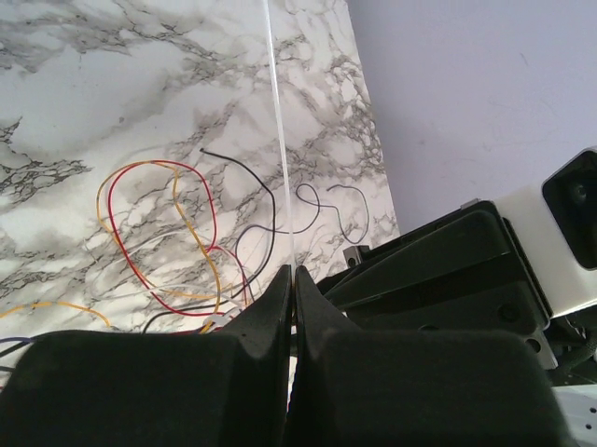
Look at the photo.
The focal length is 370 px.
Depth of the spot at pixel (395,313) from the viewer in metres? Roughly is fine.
approx. 0.17 m
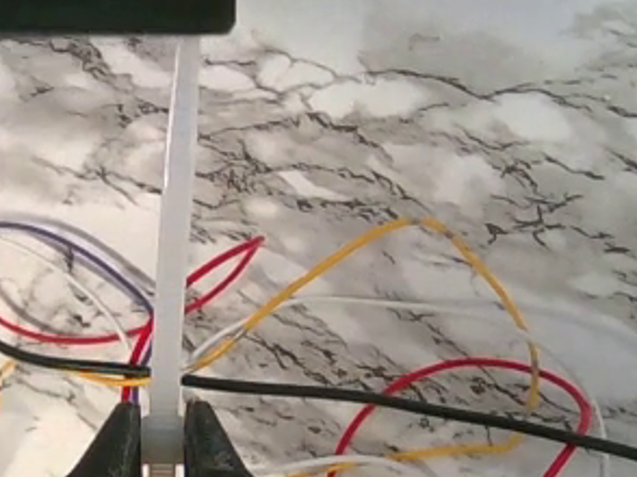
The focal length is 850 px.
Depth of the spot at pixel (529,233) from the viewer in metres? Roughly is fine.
approx. 0.25 m
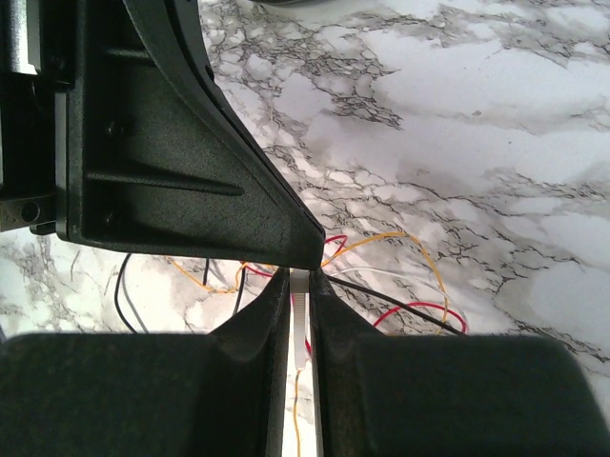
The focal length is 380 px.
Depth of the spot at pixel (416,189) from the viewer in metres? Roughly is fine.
approx. 0.27 m
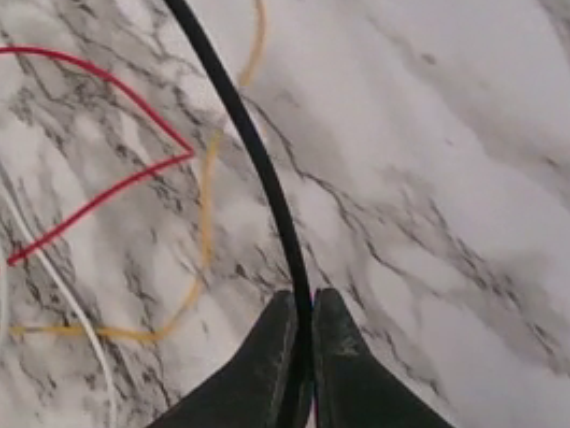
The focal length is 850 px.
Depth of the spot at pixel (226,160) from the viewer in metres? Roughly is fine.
approx. 0.29 m
